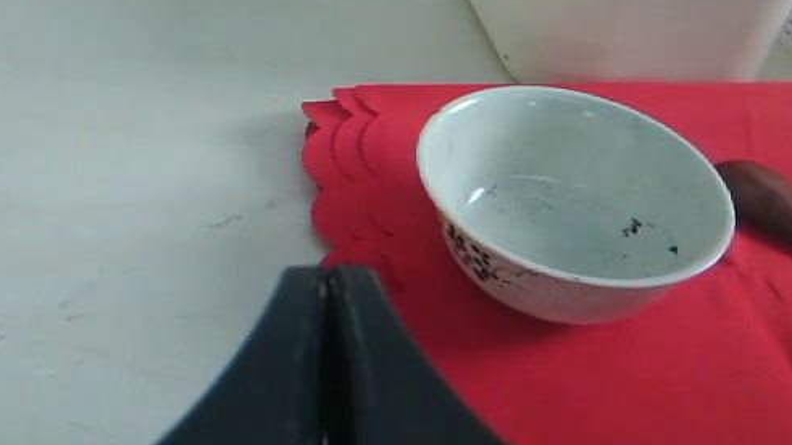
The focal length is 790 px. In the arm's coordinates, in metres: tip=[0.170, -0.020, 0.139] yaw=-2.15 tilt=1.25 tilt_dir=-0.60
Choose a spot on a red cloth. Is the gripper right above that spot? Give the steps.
Red cloth: at (689, 415)
Where the gripper would land: below the picture
Error right in the picture ≈ 0.136 m
Error up in the picture ≈ 0.081 m
Picture right, in the arm's axes = (cos(yaw), sin(yaw)) = (cos(-2.15), sin(-2.15)) = (-0.547, -0.837)
Picture up, in the arm's axes = (-sin(yaw), cos(yaw)) = (0.837, -0.547)
Move = error right × picture right + error up × picture up = 0.136 × (-0.547, -0.837) + 0.081 × (0.837, -0.547) = (-0.007, -0.158) m
Target = tip + move = (0.170, -0.020) + (-0.007, -0.158) = (0.163, -0.178) m
Length of the move = √((-0.007)² + (-0.158)²) = 0.158 m
Lined up (within 0.02 m)? 0.158 ≥ 0.02, so no
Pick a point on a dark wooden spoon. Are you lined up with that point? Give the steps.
Dark wooden spoon: at (771, 205)
Where the gripper would land: below the picture
Error right in the picture ≈ 0.206 m
Error up in the picture ≈ 0.179 m
Picture right, in the arm's axes = (cos(yaw), sin(yaw)) = (cos(-2.15), sin(-2.15)) = (-0.547, -0.837)
Picture up, in the arm's axes = (-sin(yaw), cos(yaw)) = (0.837, -0.547)
Move = error right × picture right + error up × picture up = 0.206 × (-0.547, -0.837) + 0.179 × (0.837, -0.547) = (0.037, -0.270) m
Target = tip + move = (0.170, -0.020) + (0.037, -0.270) = (0.207, -0.290) m
Length of the move = √(0.037² + (-0.270)²) = 0.273 m
Lined up (within 0.02 m)? 0.273 ≥ 0.02, so no
